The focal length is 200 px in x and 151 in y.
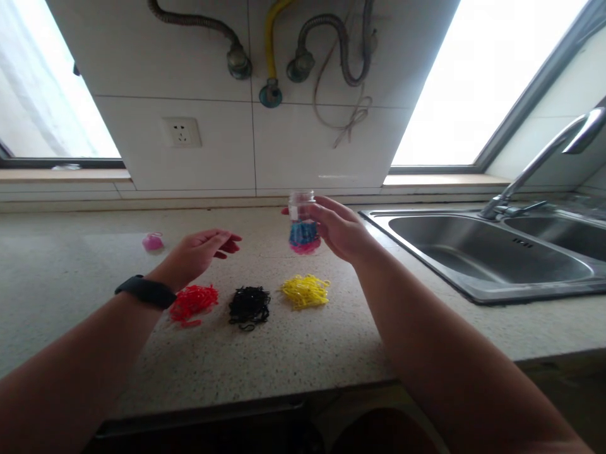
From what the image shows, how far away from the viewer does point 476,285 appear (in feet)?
1.333

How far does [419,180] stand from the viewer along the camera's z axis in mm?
785

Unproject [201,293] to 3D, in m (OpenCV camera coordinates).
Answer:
(-0.160, 0.138, 0.295)

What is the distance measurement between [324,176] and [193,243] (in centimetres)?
49.6

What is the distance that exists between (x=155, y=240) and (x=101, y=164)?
1.797ft

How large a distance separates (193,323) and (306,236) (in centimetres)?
22.6

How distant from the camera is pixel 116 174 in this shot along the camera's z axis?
1.831 ft

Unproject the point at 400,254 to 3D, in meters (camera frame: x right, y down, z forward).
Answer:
(0.214, 0.081, 0.474)

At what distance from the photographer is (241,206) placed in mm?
655

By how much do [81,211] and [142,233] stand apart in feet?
1.094

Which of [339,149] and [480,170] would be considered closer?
[339,149]

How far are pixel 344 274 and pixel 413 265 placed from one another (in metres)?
0.160

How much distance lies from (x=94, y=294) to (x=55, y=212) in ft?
1.783

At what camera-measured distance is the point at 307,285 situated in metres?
0.338

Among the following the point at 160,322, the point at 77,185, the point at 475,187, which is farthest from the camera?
the point at 475,187

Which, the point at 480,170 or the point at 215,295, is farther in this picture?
the point at 480,170

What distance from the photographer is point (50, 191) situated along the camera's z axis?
1.637 ft

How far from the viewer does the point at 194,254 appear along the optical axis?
0.260 metres

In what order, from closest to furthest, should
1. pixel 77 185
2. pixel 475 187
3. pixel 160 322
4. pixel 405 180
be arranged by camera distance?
pixel 160 322, pixel 77 185, pixel 405 180, pixel 475 187

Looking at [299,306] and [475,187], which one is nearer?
[299,306]

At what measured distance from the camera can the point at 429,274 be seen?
0.418m

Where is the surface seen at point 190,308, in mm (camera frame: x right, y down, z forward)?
(-170, 162, 281)

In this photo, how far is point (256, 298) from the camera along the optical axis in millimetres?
310
